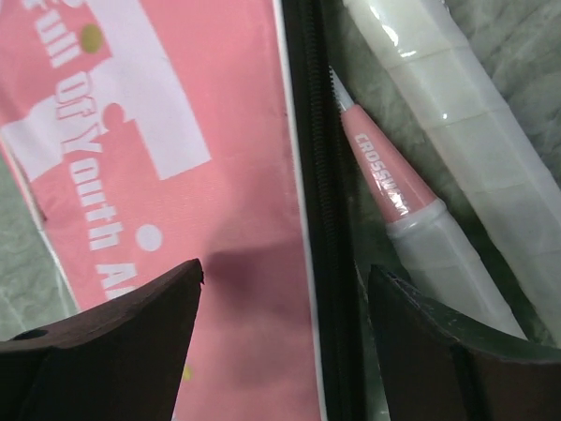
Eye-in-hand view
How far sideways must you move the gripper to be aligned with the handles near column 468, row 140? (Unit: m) I'd say 0.06 metres right.
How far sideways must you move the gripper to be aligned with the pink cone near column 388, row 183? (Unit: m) I'd say 0.04 metres right.
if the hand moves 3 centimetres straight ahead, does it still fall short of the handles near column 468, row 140 No
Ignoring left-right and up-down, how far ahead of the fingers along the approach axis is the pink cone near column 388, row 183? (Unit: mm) Roughly 15 millimetres.
